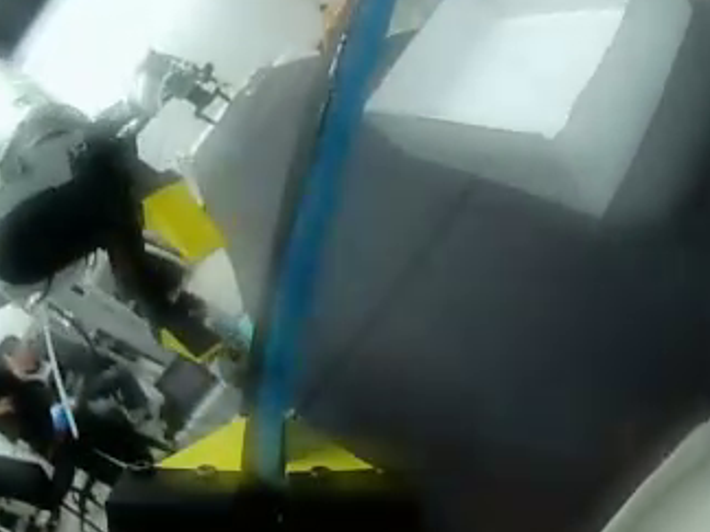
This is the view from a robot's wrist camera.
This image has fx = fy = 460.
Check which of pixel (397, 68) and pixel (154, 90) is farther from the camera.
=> That would be pixel (154, 90).
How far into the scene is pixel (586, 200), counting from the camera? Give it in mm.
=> Its depth is about 368 mm.
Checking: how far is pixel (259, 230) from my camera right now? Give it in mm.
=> Its depth is about 1013 mm.
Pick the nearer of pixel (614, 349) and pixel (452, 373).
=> The nearer one is pixel (614, 349).
